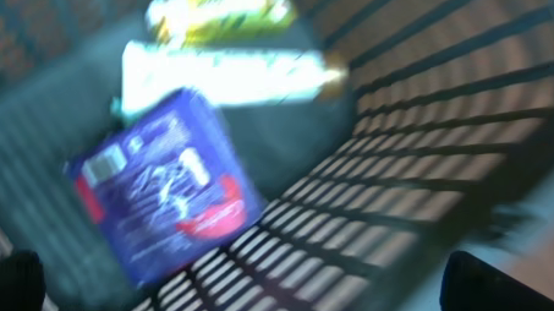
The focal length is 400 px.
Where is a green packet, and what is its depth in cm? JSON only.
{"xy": [241, 9], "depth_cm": 38.1}
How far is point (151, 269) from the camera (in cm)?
31.4
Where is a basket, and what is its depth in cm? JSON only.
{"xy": [461, 0], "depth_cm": 28.6}
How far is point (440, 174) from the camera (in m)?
0.242
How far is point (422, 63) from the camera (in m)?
0.339
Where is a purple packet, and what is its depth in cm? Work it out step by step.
Location: (174, 200)
Opposite edges: (98, 226), (233, 148)
Apparent span = sqrt((233 - 98)^2 + (226 - 148)^2) = 156 px
Actual span: about 12.4 cm
Distance = focal length * actual span / apparent span = 400 * 12.4 / 156 = 31.8 cm
